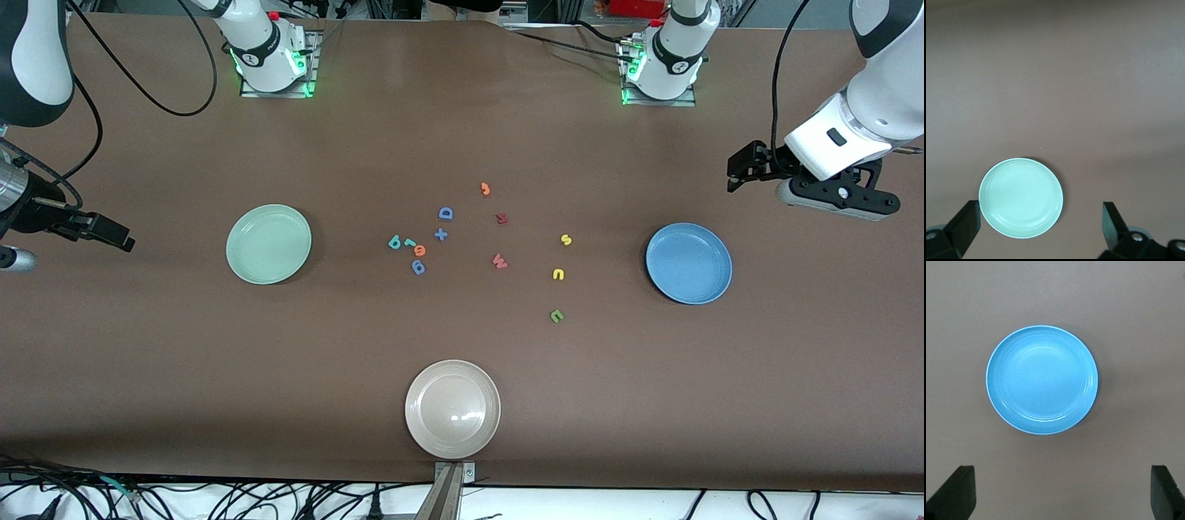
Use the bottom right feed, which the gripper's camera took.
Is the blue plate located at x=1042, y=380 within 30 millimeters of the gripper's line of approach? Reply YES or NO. NO
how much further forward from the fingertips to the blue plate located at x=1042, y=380 38.1 centimeters or so.
